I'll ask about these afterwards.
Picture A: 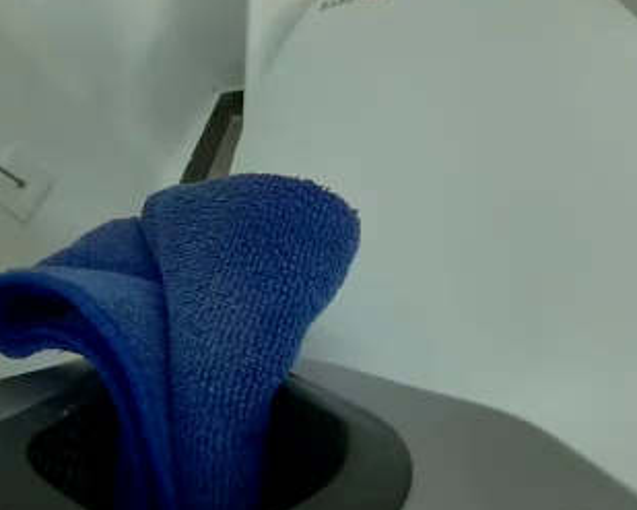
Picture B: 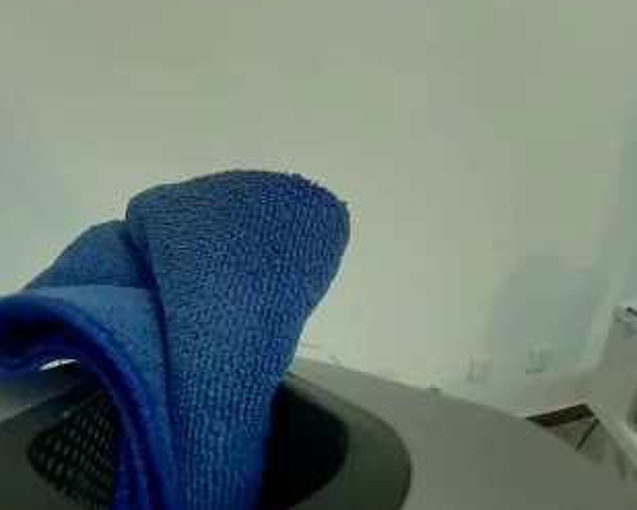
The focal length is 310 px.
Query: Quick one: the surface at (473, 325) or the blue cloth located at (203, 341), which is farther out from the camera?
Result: The surface at (473, 325).
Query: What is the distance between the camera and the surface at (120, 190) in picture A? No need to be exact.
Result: 21 in.
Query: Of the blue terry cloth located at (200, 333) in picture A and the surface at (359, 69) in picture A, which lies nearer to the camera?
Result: The blue terry cloth located at (200, 333) in picture A.
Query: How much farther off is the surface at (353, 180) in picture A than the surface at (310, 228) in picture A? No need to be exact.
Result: 4 in.
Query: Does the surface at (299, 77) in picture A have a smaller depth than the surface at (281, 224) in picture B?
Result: No.
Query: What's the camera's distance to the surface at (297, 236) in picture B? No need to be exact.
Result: 3 in.
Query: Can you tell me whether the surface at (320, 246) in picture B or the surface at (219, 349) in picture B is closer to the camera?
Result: The surface at (219, 349) in picture B.
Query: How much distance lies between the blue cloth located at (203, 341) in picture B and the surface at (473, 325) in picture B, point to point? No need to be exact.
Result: 49 in.
